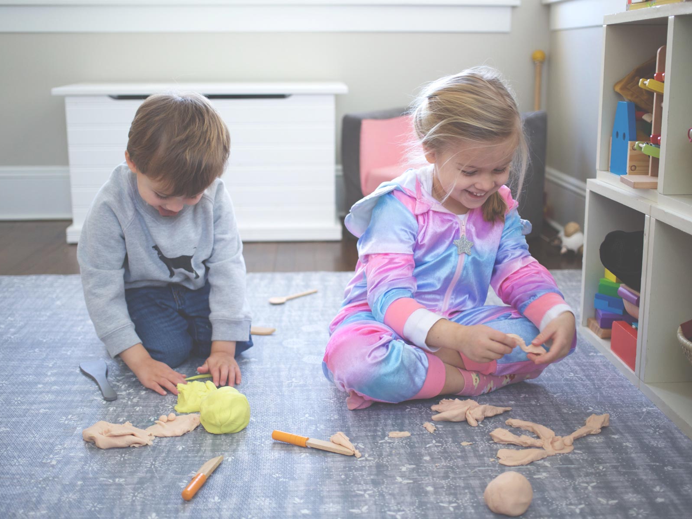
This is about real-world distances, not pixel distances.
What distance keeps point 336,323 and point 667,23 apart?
2.48ft

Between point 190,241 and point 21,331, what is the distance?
0.45 metres

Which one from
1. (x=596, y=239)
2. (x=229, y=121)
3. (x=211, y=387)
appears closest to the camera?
(x=211, y=387)

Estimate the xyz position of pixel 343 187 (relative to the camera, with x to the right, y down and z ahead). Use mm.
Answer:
(-10, -266, 2586)

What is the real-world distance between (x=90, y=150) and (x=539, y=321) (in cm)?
162

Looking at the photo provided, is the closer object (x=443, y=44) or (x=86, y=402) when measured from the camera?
(x=86, y=402)

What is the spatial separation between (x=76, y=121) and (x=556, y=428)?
1762mm

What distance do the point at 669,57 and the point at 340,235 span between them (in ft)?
4.44

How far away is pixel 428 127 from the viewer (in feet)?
3.46

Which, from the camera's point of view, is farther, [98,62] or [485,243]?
[98,62]

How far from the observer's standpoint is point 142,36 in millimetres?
2448

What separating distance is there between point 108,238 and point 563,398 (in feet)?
2.55

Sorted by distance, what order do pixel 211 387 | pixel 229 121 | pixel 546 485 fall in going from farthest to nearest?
pixel 229 121 > pixel 211 387 > pixel 546 485

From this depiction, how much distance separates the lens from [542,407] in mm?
1060

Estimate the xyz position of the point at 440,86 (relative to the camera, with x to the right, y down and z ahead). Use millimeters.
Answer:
(143, -261, 1053)

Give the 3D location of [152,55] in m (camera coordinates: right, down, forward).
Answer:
(-0.68, -0.72, 2.46)

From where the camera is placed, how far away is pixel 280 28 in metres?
2.45

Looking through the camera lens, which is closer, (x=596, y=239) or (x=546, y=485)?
(x=546, y=485)

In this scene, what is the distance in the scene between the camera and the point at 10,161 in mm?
2542

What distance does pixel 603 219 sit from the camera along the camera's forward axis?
4.27 feet

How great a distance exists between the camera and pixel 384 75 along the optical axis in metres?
2.53

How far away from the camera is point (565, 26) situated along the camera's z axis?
7.62ft

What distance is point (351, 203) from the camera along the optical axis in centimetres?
230
